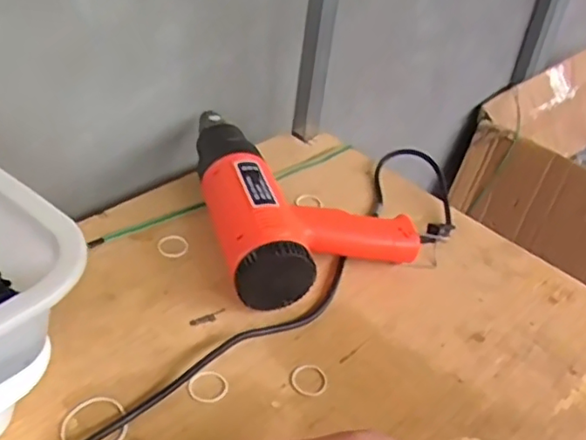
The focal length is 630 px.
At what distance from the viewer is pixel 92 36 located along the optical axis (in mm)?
616

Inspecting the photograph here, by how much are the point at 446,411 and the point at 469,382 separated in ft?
0.125

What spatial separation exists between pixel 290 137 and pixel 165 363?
39.3 cm

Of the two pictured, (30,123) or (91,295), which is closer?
(91,295)

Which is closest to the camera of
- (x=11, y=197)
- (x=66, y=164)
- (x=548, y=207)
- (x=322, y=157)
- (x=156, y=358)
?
(x=11, y=197)

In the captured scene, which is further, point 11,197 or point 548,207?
point 548,207

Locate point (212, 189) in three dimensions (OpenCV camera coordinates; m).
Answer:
(-0.077, -0.029, 0.599)

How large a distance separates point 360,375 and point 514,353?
0.144 m

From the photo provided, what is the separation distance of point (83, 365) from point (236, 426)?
131 millimetres

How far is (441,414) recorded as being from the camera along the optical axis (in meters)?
0.494

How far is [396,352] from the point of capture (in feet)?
1.774

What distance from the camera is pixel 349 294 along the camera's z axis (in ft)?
1.923

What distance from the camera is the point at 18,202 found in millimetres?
388

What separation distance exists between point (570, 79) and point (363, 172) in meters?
1.209

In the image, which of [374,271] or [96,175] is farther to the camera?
[96,175]

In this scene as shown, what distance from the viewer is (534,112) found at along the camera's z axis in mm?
1545

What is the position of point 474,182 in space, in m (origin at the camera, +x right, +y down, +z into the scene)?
(0.415, -0.087, 1.436)

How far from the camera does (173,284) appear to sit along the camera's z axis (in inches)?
22.56

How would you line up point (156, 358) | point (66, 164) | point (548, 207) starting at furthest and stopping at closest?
point (548, 207) → point (66, 164) → point (156, 358)

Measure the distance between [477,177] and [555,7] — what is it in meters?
0.552

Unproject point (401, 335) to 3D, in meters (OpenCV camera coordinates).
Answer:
(0.096, 0.102, 0.554)

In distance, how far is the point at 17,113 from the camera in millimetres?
603

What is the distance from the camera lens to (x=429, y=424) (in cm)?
48.5
